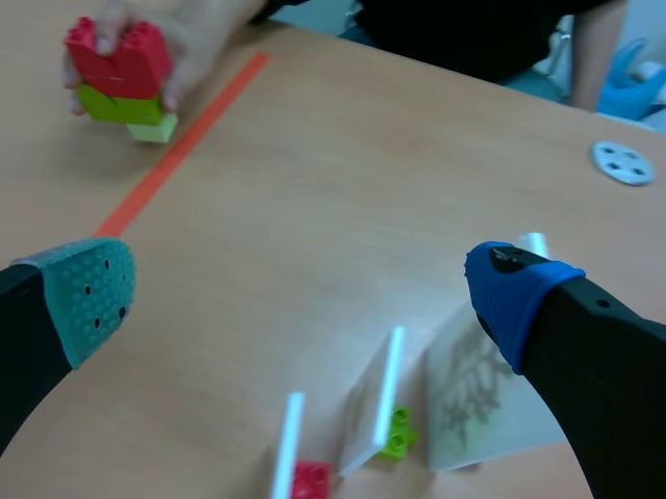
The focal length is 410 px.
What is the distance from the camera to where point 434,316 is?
0.35 m

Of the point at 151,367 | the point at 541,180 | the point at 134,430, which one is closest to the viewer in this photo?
the point at 134,430

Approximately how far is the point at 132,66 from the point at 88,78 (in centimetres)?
4.3

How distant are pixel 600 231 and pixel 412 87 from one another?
0.29 m

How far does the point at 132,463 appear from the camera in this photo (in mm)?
253

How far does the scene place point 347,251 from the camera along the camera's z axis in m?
0.38

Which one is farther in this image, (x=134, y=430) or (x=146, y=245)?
(x=146, y=245)

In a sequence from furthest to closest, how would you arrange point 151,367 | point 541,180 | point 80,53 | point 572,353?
point 541,180 > point 80,53 > point 151,367 > point 572,353

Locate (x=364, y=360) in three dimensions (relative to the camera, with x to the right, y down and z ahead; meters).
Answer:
(0.020, 0.089, 0.320)

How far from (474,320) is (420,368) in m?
0.09

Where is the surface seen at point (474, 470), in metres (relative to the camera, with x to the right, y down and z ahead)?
(0.095, 0.158, 0.285)

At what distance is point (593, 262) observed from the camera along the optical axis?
422 mm

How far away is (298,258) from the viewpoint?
0.36 m

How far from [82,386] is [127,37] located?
0.27m

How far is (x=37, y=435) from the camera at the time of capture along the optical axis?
0.25 metres

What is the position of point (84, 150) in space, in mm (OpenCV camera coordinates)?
(-250, -95, 395)

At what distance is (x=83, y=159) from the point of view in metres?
0.39

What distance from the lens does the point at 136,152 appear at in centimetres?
40.4

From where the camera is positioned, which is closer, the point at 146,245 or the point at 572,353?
the point at 572,353

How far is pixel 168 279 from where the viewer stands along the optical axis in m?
0.33

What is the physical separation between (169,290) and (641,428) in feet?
1.05

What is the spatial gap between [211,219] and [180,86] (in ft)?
0.42

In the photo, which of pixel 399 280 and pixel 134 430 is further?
pixel 399 280
